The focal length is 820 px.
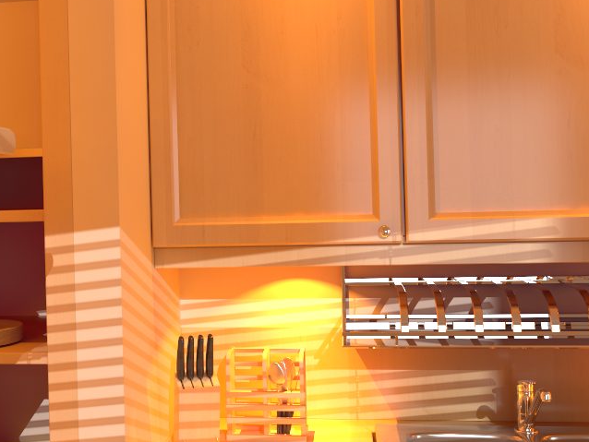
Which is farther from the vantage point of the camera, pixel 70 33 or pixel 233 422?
pixel 233 422

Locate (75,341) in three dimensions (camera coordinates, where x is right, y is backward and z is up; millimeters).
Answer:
(-461, -1699, -255)

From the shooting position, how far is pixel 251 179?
194cm

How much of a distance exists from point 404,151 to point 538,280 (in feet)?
1.92

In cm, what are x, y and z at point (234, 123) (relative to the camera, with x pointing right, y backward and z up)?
(-14, -194, 23)

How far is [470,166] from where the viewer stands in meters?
1.91

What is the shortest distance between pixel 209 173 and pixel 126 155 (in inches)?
10.3

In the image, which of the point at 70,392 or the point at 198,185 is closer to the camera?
the point at 70,392

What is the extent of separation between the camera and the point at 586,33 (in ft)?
6.18

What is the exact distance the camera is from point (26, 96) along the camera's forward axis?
176 centimetres

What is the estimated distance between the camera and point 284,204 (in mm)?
1940

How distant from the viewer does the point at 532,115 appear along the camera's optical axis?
1899 mm

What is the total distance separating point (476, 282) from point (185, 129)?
0.88 meters

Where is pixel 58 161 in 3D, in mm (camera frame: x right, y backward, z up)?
(-497, -1689, 124)

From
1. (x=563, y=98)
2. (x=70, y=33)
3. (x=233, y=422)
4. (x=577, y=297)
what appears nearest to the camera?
(x=70, y=33)

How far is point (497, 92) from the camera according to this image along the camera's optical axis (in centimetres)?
190

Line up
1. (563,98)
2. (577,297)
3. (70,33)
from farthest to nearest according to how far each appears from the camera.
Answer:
1. (577,297)
2. (563,98)
3. (70,33)

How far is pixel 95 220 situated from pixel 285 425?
0.75 meters

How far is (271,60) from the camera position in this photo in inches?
76.1

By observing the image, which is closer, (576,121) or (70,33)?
(70,33)

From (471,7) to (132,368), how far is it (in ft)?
3.66

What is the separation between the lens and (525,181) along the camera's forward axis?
1.91 meters

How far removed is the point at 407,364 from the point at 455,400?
16 centimetres
